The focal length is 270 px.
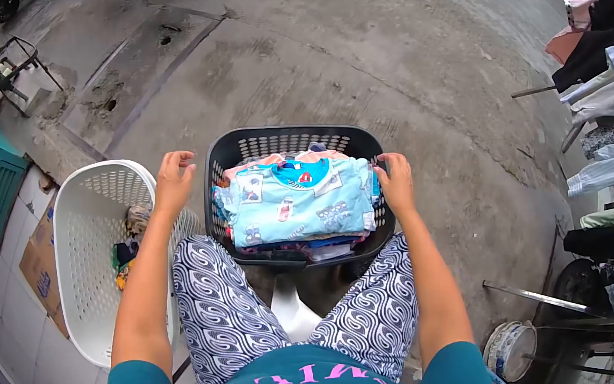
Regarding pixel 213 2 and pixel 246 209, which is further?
pixel 213 2

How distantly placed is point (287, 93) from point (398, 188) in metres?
0.806

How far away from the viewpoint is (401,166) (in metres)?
0.489

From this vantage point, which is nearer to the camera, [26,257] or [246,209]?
[246,209]

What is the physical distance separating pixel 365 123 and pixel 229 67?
2.177 ft

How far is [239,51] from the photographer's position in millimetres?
1143

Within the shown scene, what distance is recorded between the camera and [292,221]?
54.4 centimetres

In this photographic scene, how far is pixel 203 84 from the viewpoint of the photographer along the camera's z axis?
1058 mm

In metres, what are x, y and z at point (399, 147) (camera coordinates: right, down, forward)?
(0.406, -0.196, 1.113)

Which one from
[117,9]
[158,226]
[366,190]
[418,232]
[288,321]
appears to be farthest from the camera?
[117,9]

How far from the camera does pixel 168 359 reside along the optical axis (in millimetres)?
259

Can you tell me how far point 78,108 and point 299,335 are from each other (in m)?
1.425

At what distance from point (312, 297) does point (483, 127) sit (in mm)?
1266

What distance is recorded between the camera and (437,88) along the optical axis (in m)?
1.250

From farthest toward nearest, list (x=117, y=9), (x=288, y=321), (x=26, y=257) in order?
(x=117, y=9) > (x=26, y=257) > (x=288, y=321)

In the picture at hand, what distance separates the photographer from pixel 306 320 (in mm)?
513

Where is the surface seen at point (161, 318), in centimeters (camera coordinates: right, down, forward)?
(-19.6, 17.5, 30.0)

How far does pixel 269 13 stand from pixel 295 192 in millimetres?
1228

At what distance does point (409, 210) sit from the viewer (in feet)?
1.448

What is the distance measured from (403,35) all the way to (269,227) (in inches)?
55.71

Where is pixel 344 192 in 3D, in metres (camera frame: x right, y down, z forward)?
(0.081, 0.000, 0.584)

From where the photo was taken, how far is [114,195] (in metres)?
0.589
